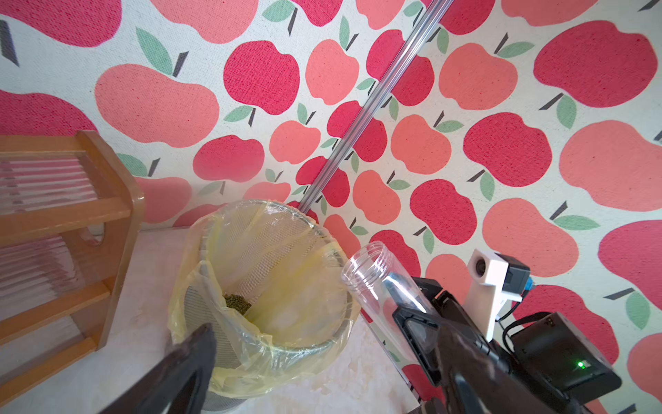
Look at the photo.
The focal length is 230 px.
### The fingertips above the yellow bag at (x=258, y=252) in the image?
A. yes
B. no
B. no

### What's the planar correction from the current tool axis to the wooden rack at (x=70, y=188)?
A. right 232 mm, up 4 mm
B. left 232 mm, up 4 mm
B. left 232 mm, up 4 mm

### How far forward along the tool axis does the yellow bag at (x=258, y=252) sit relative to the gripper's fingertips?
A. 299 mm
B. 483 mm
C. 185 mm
A. 299 mm

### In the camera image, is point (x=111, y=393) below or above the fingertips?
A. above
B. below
B. below

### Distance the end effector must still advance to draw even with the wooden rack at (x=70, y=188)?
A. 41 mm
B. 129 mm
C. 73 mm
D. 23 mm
B. 129 mm

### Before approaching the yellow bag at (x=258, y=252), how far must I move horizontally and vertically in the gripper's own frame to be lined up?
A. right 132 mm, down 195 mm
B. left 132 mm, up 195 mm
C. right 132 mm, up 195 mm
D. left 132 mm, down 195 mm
D. left 132 mm, down 195 mm

